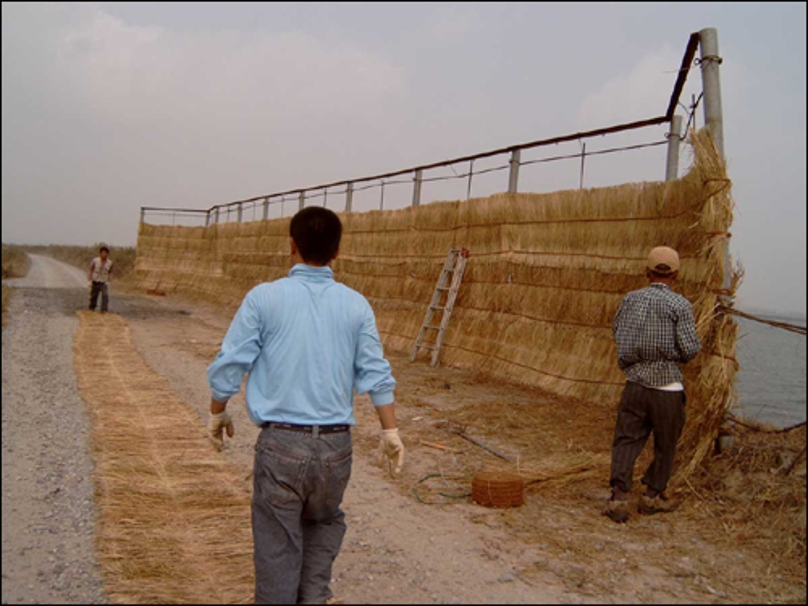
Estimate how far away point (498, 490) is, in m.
4.523
